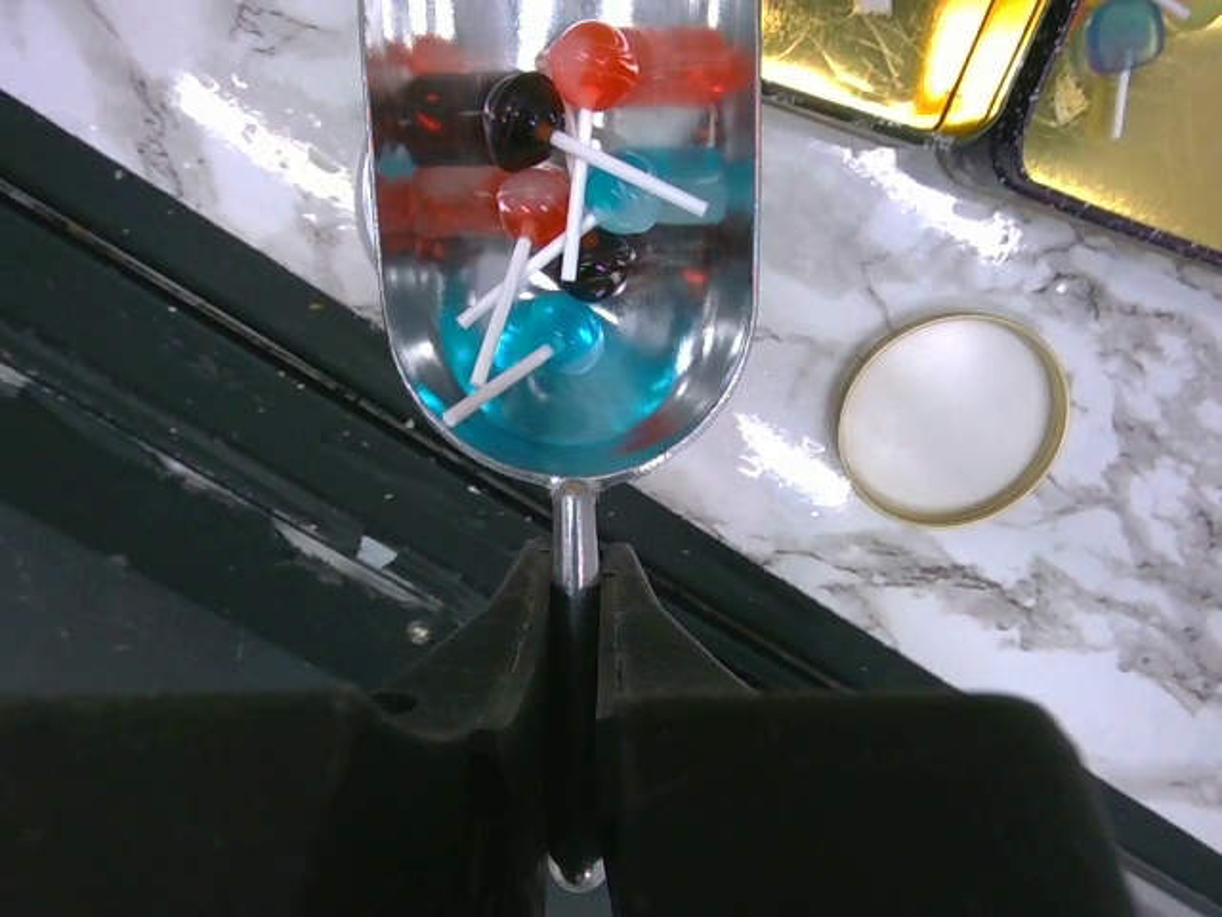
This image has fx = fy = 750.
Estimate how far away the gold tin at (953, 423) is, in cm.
30.5
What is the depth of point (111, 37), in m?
0.257
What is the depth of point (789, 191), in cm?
26.4
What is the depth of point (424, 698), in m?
0.073
